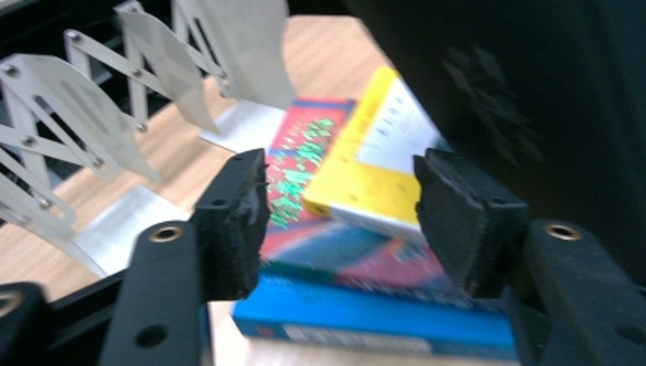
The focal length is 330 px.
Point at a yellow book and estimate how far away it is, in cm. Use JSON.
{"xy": [361, 191], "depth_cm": 21.3}
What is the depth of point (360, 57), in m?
0.470
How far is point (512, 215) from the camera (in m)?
0.074
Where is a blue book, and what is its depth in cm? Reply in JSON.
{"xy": [294, 310], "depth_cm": 20.0}
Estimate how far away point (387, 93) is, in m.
0.276
